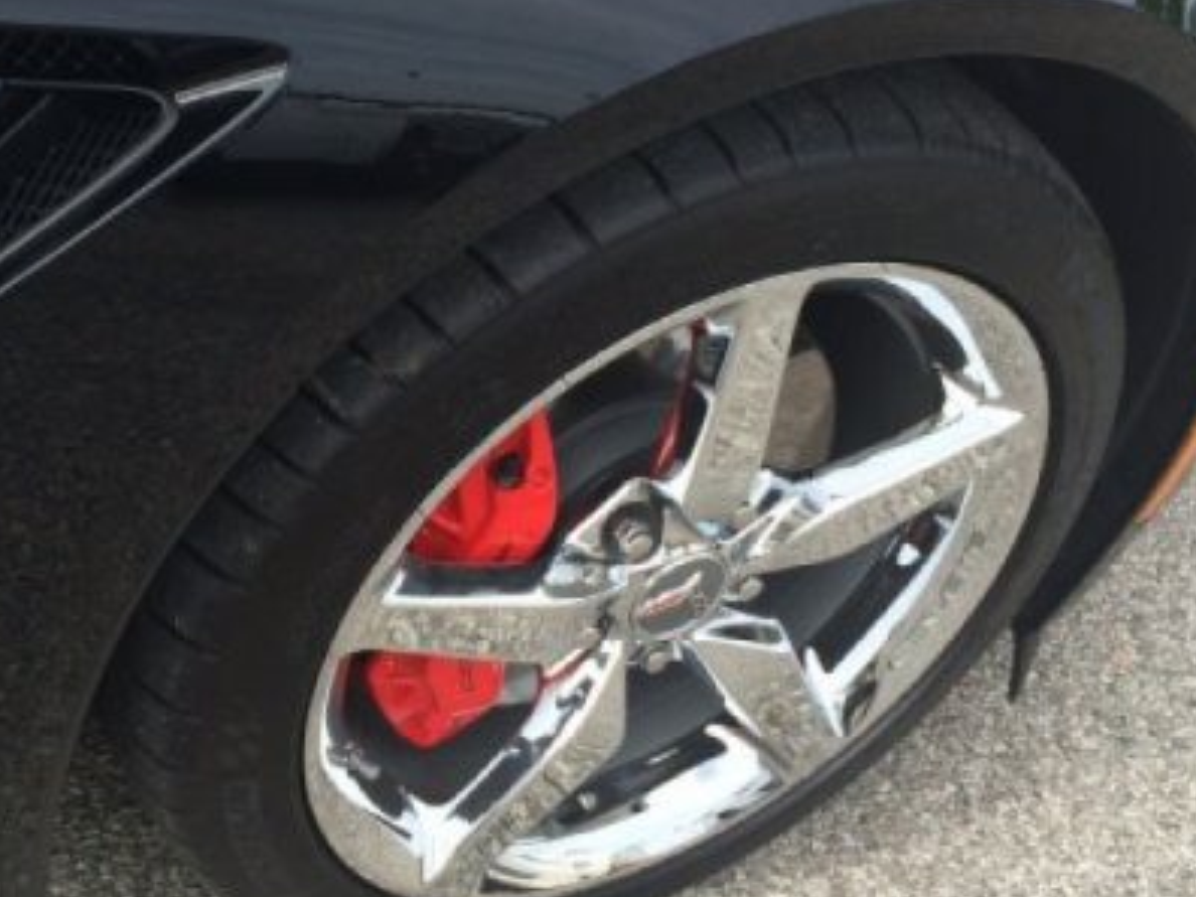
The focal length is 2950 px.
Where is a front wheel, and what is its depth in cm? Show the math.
Location: (635, 524)
Edges: (191, 850), (1079, 197)
Size in pixels = √((1079 − 191)² + (850 − 197)²) = 1102 px
Real size ≈ 64.3 cm
Distance = focal length × real size ÷ size in pixels = 2950 × 64.3 ÷ 1102 = 172.1 cm
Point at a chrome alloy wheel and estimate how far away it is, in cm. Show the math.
Location: (696, 590)
Edges: (351, 868), (1022, 324)
Size in pixels = √((1022 − 351)² + (868 − 324)²) = 864 px
Real size ≈ 52.1 cm
Distance = focal length × real size ÷ size in pixels = 2950 × 52.1 ÷ 864 = 177.9 cm
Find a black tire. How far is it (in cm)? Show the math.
Location: (487, 366)
Edges: (143, 783), (1022, 131)
Size in pixels = √((1022 − 143)² + (783 − 131)²) = 1094 px
Real size ≈ 58.2 cm
Distance = focal length × real size ÷ size in pixels = 2950 × 58.2 ÷ 1094 = 156.9 cm
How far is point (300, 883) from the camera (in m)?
1.73
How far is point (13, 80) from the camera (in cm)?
138.4
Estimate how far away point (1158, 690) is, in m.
2.11
